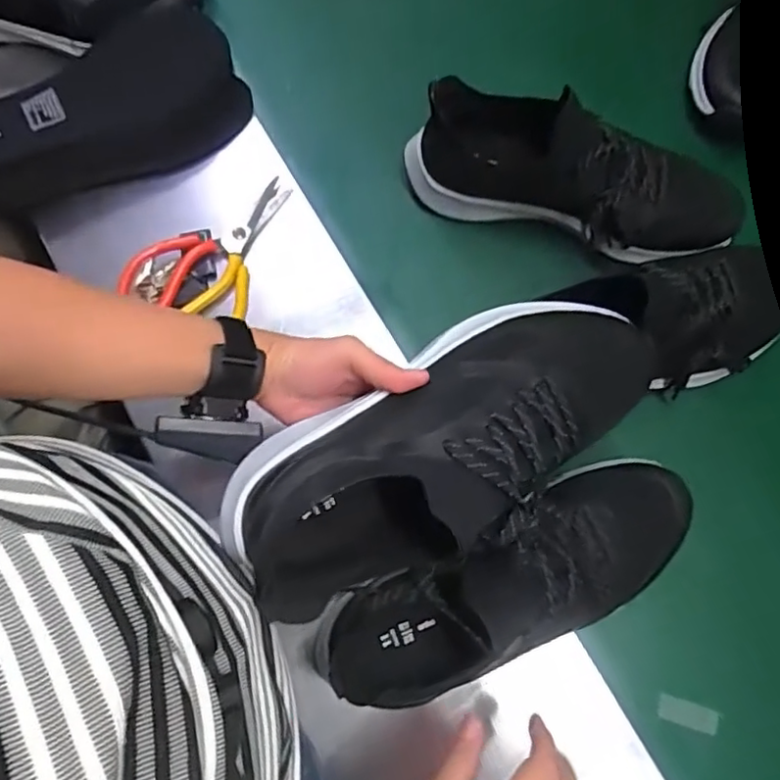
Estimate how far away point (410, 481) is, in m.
0.34
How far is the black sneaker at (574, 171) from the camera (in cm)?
55.6
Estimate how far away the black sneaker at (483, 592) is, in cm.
44.7
